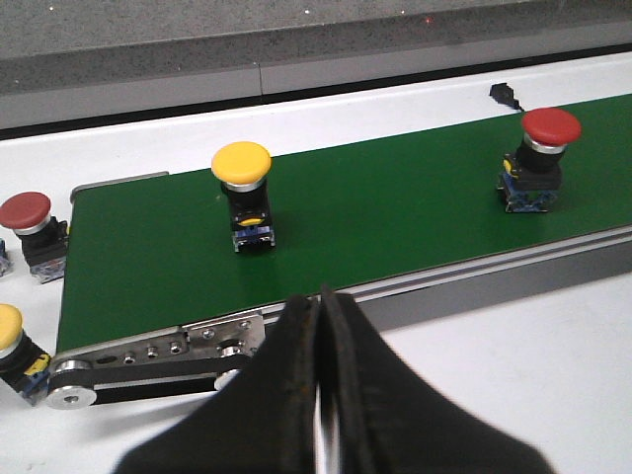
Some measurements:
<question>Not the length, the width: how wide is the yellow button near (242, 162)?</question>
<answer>Approximately 3.5 centimeters.</answer>
